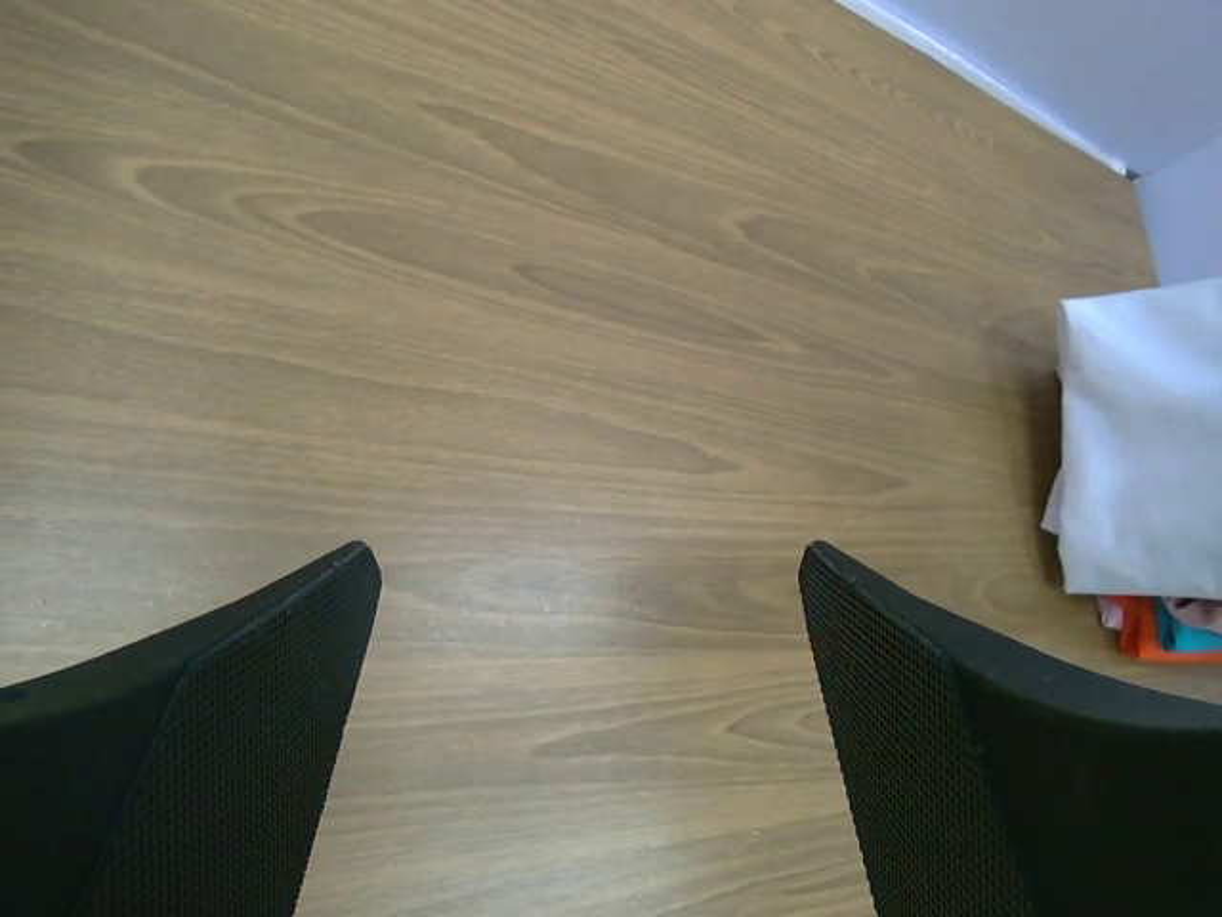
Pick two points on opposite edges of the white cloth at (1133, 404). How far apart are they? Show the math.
True size ≈ 19.3 cm
Opposite edges: (1133, 293), (1133, 593)
Size in the image = 593 - 293 = 300 px
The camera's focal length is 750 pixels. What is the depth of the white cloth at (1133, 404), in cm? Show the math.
Distance from the camera = focal length × true size / size in the image = 750 × 19.3 / 300 = 48.2 cm
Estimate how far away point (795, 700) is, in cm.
37.2
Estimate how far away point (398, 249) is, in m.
0.32
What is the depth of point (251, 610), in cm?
10.6
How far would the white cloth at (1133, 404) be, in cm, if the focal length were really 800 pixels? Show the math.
Distance from the camera = focal length × true size / size in the image = 800 × 19.3 / 300 = 51.5 cm
